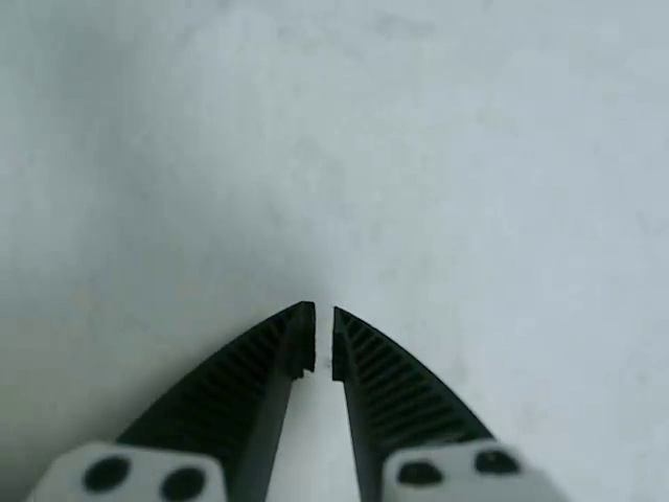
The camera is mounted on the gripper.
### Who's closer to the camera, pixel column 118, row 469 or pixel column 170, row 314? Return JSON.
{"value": "pixel column 118, row 469"}

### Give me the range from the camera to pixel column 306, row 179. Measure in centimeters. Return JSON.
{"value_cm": 14.1}

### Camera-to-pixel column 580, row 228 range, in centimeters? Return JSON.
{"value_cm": 14.5}

